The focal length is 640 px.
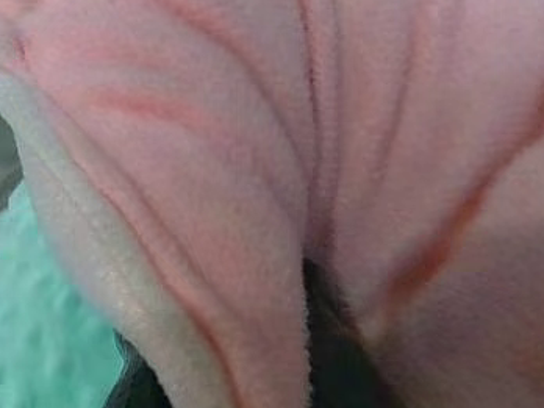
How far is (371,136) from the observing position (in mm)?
94

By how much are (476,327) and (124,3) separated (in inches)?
2.42

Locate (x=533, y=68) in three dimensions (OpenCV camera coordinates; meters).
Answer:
(0.038, -0.019, 0.100)

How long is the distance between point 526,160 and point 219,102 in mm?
49

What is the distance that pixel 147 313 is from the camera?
0.06m

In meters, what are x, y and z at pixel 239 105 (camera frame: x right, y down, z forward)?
(-0.004, -0.011, 0.074)

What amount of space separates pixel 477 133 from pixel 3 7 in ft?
0.22

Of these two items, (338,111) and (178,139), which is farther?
(338,111)

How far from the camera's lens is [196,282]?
59 millimetres

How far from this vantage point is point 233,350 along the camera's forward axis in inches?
2.27

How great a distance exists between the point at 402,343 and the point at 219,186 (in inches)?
1.56

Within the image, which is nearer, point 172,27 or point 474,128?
point 172,27

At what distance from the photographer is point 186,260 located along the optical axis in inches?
2.34

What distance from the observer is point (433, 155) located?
96 mm

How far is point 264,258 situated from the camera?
63mm

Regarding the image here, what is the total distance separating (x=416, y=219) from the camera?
0.09 m

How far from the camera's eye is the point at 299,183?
0.258ft

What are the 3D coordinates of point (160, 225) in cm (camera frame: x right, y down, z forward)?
(-1.1, 0.2, 6.1)

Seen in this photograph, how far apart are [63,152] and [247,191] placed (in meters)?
0.02

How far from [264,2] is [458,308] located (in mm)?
49

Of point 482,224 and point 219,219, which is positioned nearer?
point 219,219
